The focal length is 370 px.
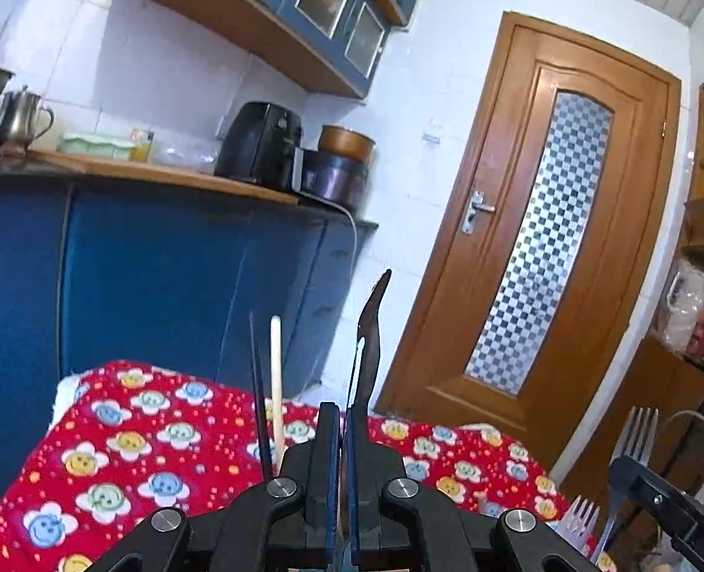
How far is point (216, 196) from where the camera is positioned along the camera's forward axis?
2.360ft

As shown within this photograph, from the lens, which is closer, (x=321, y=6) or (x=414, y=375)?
(x=321, y=6)

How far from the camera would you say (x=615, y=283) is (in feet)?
3.932

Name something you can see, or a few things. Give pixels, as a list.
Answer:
- dark-handled utensil (371,339)
- cream chopstick (276,381)

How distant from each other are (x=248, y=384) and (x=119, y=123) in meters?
0.910

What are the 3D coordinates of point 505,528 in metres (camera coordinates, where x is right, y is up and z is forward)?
(0.032, -0.049, 0.060)

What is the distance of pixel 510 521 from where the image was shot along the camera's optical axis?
0.062 metres

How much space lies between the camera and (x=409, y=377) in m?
1.549

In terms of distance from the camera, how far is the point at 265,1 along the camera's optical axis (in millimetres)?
792

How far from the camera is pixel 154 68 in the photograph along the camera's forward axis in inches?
34.82

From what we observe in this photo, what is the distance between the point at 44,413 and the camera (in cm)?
46.5

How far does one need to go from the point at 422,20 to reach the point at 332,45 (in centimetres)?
59.7

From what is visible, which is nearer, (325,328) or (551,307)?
(551,307)

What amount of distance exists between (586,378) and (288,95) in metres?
1.742

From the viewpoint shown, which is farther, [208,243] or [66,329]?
[208,243]

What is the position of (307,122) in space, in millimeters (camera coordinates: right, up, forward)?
(-205, 780, 1638)

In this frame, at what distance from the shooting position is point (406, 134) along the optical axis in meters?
1.477

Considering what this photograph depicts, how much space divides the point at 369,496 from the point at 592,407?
1.588 m
